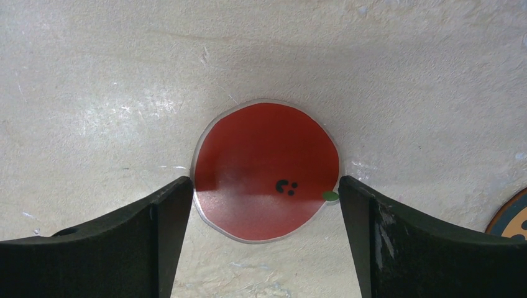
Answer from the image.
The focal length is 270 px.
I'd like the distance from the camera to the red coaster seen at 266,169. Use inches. 5.8
